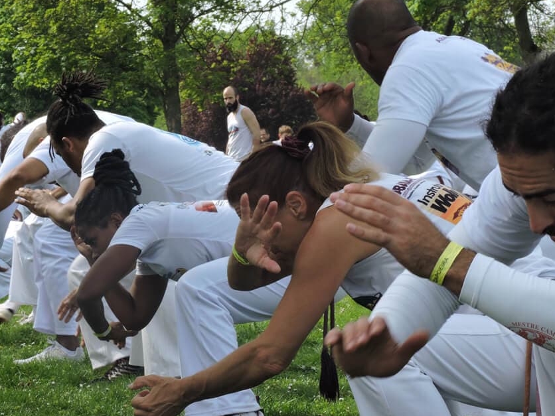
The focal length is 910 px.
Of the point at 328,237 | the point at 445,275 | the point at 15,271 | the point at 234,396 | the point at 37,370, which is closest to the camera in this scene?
the point at 445,275

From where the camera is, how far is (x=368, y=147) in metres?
4.48

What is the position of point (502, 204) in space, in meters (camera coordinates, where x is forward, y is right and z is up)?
(2.54, 0.62, 0.01)

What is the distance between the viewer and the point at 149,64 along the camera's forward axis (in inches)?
955

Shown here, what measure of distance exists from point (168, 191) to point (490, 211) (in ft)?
11.0

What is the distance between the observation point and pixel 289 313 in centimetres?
290

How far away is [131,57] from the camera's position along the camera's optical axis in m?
24.9

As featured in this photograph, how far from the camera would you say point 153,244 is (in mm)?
4907

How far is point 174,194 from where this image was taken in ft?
18.7

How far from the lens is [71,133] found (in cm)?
569

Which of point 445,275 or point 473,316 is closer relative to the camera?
point 445,275

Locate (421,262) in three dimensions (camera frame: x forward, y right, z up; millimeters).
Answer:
(2068, 325, -123)

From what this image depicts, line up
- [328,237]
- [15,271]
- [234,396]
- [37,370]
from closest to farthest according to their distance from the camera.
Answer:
1. [328,237]
2. [234,396]
3. [37,370]
4. [15,271]

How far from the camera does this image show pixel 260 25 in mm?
24264

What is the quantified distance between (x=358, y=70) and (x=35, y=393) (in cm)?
2572

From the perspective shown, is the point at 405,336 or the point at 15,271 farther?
the point at 15,271

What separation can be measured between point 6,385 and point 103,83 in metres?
2.08

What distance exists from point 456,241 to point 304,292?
0.52 meters

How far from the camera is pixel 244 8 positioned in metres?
24.4

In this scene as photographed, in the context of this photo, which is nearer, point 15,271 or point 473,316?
point 473,316

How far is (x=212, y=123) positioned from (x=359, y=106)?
514 inches

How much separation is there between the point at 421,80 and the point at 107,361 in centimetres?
325

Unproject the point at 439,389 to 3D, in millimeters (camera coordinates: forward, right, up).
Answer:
(3157, 559, -627)
